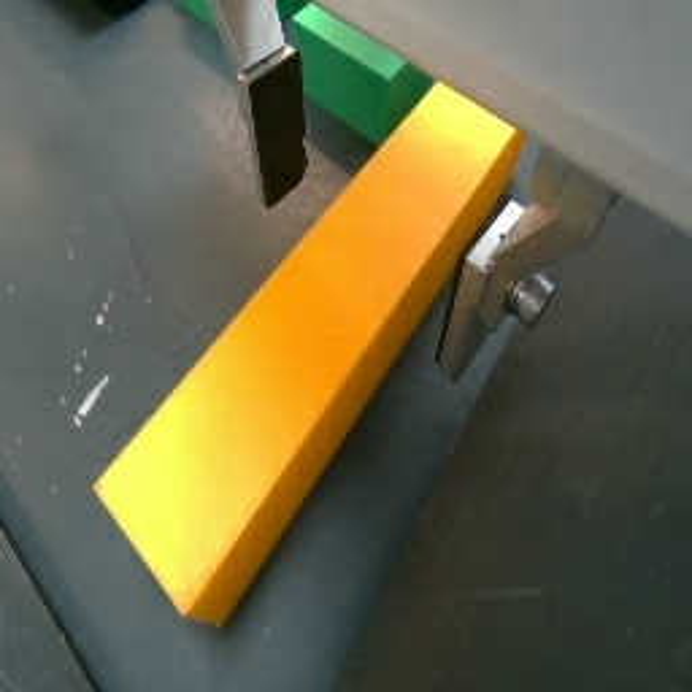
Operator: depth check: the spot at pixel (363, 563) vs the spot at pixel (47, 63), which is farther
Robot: The spot at pixel (47, 63).
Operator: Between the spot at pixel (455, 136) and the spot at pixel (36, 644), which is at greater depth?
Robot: The spot at pixel (455, 136).
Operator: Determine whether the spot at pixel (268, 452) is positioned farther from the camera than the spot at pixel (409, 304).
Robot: No.
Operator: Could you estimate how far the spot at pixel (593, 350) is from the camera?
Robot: 13.0 cm.
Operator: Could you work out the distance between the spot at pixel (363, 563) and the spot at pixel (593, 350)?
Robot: 8.9 cm.
